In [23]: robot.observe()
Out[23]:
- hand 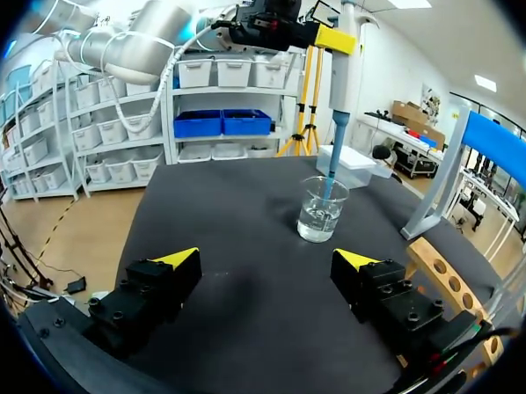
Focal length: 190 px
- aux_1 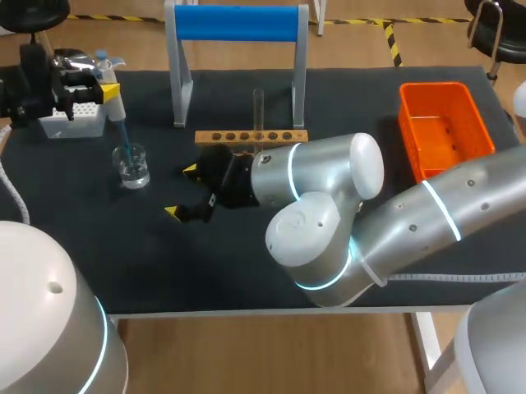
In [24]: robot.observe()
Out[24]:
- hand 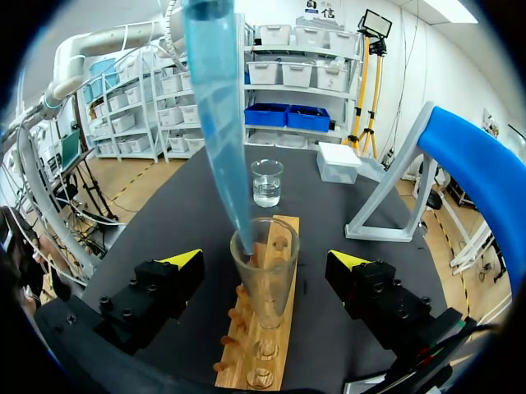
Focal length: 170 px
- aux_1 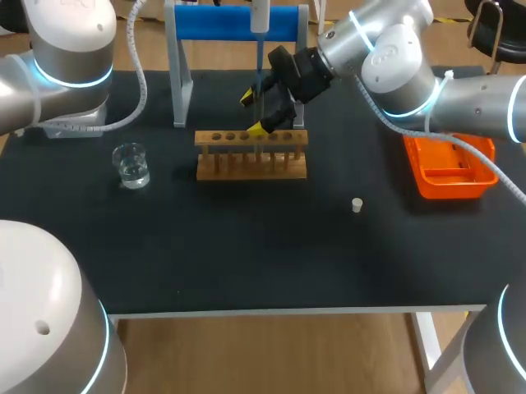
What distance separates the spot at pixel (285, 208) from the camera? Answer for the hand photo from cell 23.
approximately 337 mm
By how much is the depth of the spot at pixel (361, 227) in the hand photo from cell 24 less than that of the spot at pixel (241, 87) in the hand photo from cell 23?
1018 mm
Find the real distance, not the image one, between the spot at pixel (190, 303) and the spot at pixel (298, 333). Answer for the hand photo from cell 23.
approximately 121 mm
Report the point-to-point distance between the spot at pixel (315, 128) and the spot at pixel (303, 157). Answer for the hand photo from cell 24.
approximately 1154 mm
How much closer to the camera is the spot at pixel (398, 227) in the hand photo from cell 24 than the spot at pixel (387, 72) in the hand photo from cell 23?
1695 mm
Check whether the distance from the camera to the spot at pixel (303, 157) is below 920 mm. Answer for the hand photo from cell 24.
yes
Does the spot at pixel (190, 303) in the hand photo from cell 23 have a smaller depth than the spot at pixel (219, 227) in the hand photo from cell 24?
yes
